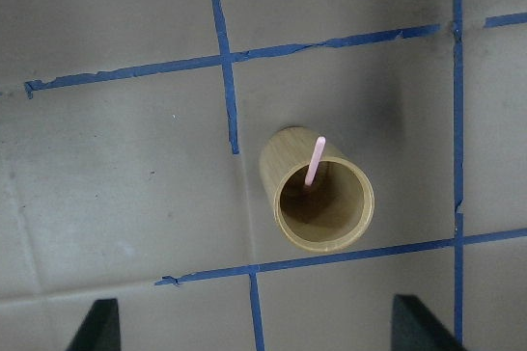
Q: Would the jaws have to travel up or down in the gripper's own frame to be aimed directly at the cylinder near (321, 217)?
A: It's down in the gripper's frame.
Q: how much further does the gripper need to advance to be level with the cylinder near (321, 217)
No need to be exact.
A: Roughly 25cm ahead of the tips.
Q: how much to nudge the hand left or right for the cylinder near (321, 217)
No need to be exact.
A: 8cm right, more or less.
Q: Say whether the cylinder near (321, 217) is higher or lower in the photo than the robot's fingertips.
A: The cylinder near (321, 217) is higher in the photo.
